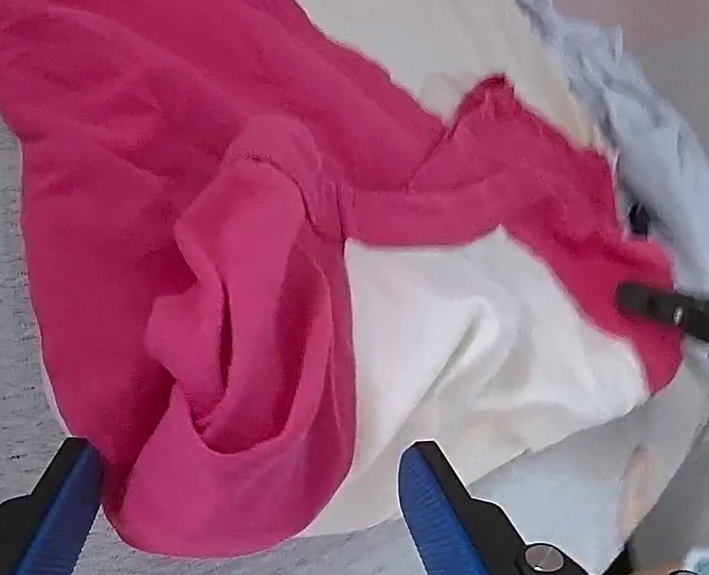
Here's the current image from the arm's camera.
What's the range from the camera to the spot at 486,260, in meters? about 0.243 meters
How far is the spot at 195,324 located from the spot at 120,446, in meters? about 0.036 meters
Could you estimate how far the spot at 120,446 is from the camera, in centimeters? about 11.3 centimeters
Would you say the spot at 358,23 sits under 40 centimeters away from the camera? yep
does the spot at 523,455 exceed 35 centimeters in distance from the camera nope
